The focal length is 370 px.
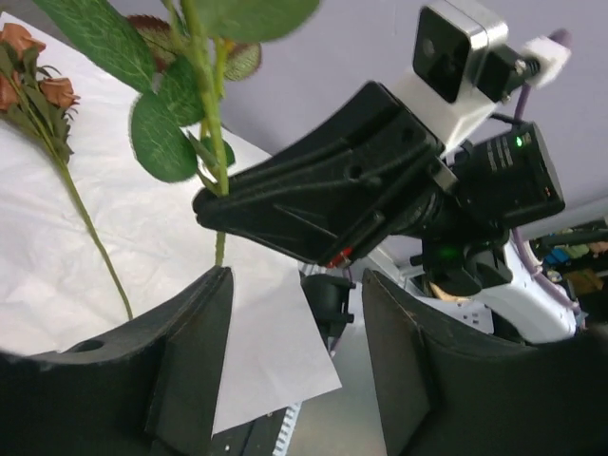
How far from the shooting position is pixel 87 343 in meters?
0.076

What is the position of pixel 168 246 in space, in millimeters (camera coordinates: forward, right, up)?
(519, -190, -23)

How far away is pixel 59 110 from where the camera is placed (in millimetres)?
460

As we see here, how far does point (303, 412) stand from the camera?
22.46 inches

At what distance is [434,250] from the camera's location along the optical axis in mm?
311

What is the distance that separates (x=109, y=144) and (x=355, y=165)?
1.458ft

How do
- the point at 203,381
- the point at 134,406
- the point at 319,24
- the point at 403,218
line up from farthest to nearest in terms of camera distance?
the point at 319,24 → the point at 403,218 → the point at 203,381 → the point at 134,406

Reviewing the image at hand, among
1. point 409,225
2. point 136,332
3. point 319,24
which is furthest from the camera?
point 319,24

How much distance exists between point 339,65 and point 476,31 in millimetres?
461

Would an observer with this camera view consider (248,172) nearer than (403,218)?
Yes

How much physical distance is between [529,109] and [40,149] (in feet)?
2.190

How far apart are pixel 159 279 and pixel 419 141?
413 millimetres

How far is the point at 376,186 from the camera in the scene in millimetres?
200

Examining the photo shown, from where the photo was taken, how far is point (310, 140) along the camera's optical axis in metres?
0.206

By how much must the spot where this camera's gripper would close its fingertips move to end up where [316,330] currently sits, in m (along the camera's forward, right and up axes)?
(0.300, 0.018, -0.102)

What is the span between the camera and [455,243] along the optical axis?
0.300m

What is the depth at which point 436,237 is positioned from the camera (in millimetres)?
299

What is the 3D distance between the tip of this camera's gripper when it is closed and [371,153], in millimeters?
82

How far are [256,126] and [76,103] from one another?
1.047ft

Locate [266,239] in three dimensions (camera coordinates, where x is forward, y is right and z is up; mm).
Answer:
(207, -21, -5)

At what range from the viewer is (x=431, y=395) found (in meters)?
0.071

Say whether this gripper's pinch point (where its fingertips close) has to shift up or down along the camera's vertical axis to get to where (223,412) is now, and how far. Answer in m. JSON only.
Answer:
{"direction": "down", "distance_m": 0.172}

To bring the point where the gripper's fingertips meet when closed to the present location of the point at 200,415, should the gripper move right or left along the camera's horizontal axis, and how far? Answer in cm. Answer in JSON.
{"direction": "left", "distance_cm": 2.5}

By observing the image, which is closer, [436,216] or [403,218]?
[403,218]

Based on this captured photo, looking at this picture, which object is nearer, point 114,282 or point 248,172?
point 248,172

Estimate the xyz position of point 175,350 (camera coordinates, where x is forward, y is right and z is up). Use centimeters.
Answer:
(8.2, -2.9, -2.6)

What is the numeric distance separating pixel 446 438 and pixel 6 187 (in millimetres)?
507
